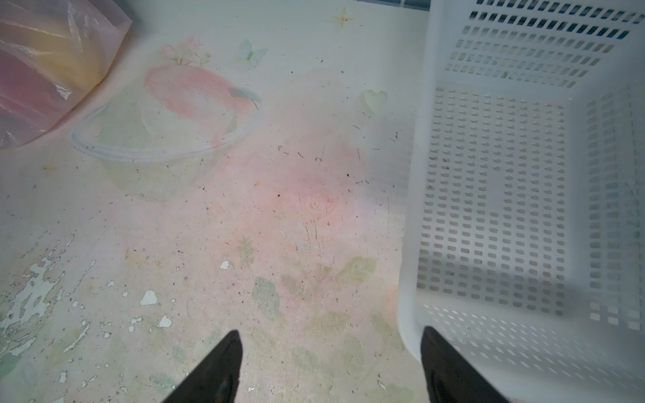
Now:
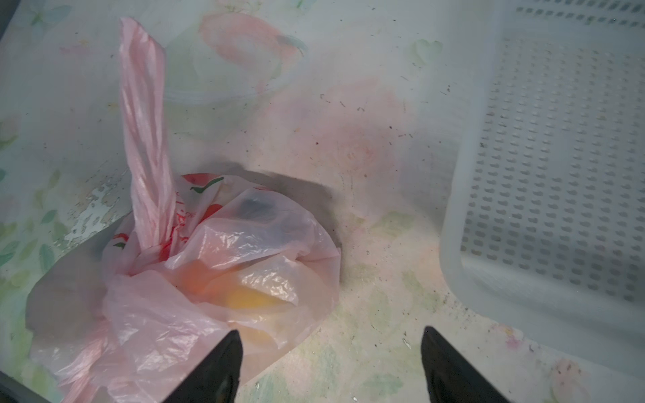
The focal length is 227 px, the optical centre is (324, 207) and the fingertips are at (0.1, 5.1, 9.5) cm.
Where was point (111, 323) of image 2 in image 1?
out of view
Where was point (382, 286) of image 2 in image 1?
[353, 332]
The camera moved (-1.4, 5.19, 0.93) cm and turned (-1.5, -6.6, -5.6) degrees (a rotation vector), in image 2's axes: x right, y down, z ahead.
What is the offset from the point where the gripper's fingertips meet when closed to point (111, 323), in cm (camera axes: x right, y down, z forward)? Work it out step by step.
Match in image 1: out of view, so can't triangulate
Estimated depth ~ 16.6 cm
Right of the camera ~ -15.7 cm
Down from the camera ~ 7.9 cm
Offset = (right, down, depth) - fingertips = (-15.7, 7.9, 16.6) - (0.1, 5.1, 9.5) = (-15.8, 2.8, 7.1) cm
Between the fingers? no
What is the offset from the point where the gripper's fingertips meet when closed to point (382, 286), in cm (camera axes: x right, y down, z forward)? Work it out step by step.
Match in image 1: (353, 332)
Lens distortion: small, but non-square pixels can throw off triangulation
Estimated depth ~ 25.9 cm
Right of the camera ~ 6.6 cm
Down from the camera ~ 8.4 cm
Offset = (right, down, depth) - fingertips = (6.6, 8.4, 25.9) - (0.1, 5.1, 9.5) = (6.5, 3.3, 16.4) cm
Between the fingers? no
